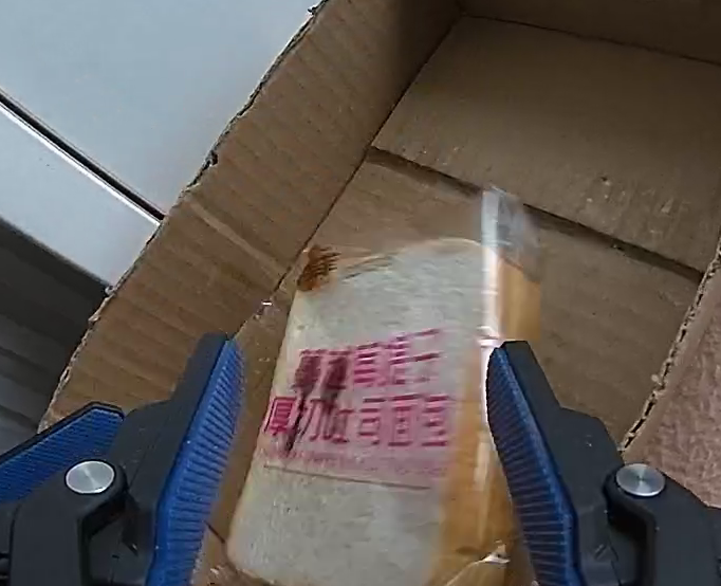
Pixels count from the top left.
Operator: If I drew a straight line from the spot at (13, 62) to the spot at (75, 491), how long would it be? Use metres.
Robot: Looks like 0.216m.
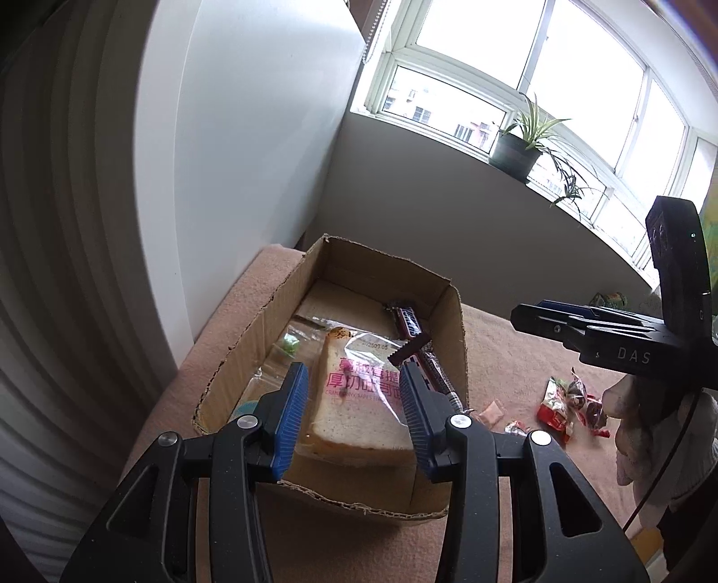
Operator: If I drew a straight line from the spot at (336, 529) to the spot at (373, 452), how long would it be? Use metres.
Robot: Looks like 0.067m.
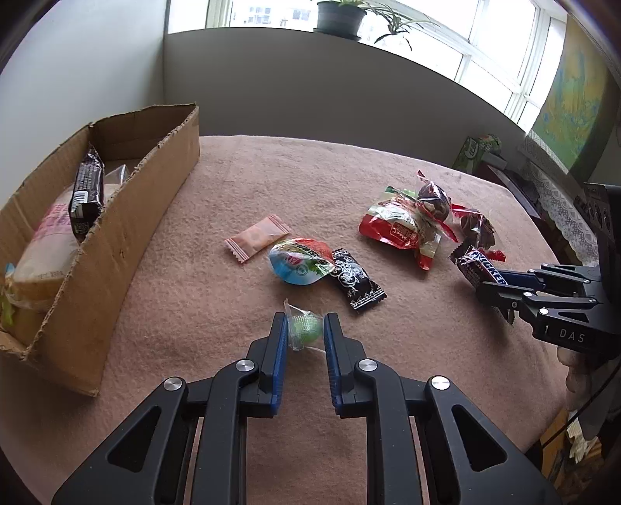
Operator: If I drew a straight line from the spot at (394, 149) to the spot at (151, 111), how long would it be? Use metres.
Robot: Looks like 0.810m.
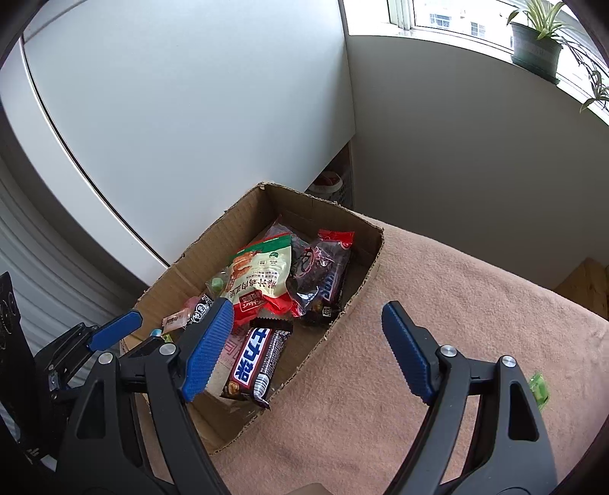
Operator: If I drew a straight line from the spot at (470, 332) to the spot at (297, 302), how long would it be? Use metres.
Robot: Looks like 0.179m.
